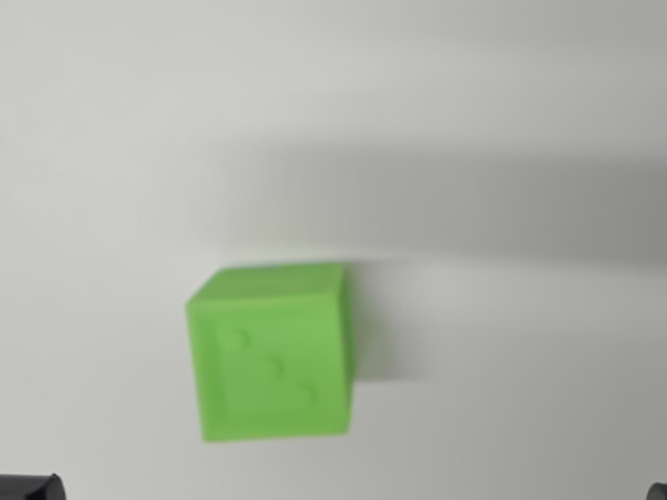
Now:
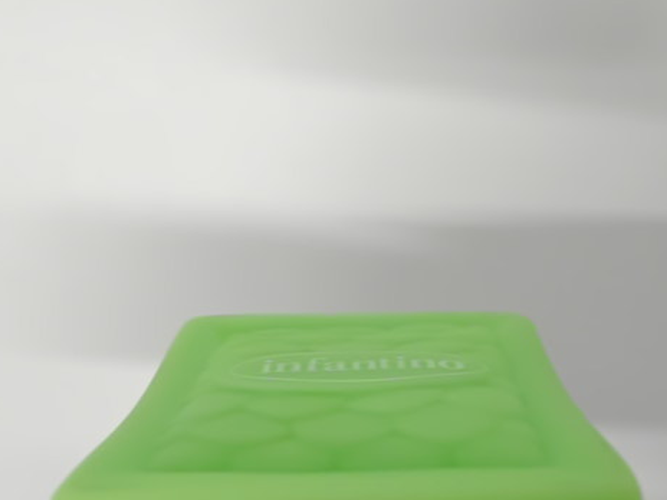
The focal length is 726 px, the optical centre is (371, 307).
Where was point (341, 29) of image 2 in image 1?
[256, 144]
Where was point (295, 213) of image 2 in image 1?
[237, 253]
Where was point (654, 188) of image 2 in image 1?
[454, 227]
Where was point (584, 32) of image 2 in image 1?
[399, 138]
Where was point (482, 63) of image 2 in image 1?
[341, 159]
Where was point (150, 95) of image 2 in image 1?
[146, 188]
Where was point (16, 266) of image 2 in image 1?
[69, 295]
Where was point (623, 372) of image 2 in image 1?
[450, 342]
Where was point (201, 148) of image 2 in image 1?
[178, 218]
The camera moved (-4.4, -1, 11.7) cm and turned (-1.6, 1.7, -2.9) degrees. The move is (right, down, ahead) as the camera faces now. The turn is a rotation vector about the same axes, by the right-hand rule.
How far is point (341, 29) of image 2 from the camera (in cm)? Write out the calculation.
In image 1: (256, 144)
Lens distortion: small
With the camera's turn undone = (256, 144) rotated by (1.6, -1.7, 2.9) degrees = (242, 115)
Shift in x = 242 − 341 = -99 px
Pixels from centre = 242 − 371 = -129 px
Depth = (focal length × move right − pixels from centre × move ahead) ÷ shift = (726 × (-4.4) − (-129) × 11.7) ÷ (-99) = (-3194.4 − (-1509.3)) ÷ (-99) = -1685.1 ÷ (-99) = 17.0 cm
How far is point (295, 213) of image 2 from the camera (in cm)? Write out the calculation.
In image 1: (237, 253)
Lens distortion: small
With the camera's turn undone = (237, 253) rotated by (1.6, -1.7, 2.9) degrees = (218, 225)
Shift in x = 218 − 295 = -77 px
Pixels from centre = 218 − 371 = -153 px
Depth = (focal length × move right − pixels from centre × move ahead) ÷ shift = (726 × (-4.4) − (-153) × 11.7) ÷ (-77) = (-3194.4 − (-1790.1)) ÷ (-77) = -1404.3 ÷ (-77) = 18.2 cm
